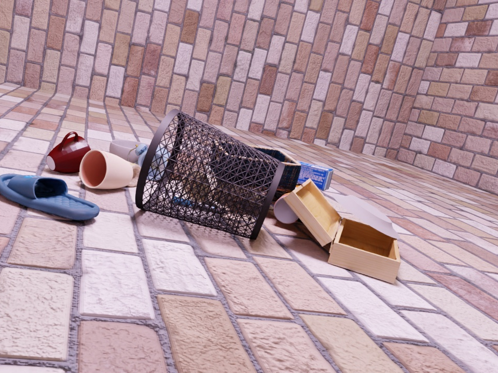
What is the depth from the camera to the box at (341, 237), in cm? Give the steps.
Opposite edges: (281, 197), (397, 276)
True size parallel to the image plane ≈ 29.6 cm
Size in the image = √((397 − 281)² + (276 − 197)²) = 140 px
Focal length ≈ 480 px
Distance from the camera = focal length × true size / size in the image = 480 × 29.6 / 140 = 101.5 cm
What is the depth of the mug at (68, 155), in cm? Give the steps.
Opposite edges: (81, 136), (54, 171)
True size parallel to the image plane ≈ 10.4 cm
Size in the image = √((81 − 54)² + (171 − 136)²) = 44 px
Distance from the camera = focal length × true size / size in the image = 480 × 10.4 / 44 = 113.5 cm
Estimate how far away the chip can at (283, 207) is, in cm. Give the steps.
Opposite edges: (283, 194), (294, 222)
True size parallel to the image plane ≈ 7.5 cm
Size in the image = √((294 − 283)² + (222 − 194)²) = 30 px
Distance from the camera = focal length × true size / size in the image = 480 × 7.5 / 30 = 120.0 cm
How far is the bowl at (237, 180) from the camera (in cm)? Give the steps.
Opposite edges: (210, 185), (268, 186)
True size parallel to the image plane ≈ 15.2 cm
Size in the image = √((268 − 210)² + (186 − 185)²) = 58 px
Distance from the camera = focal length × true size / size in the image = 480 × 15.2 / 58 = 125.8 cm
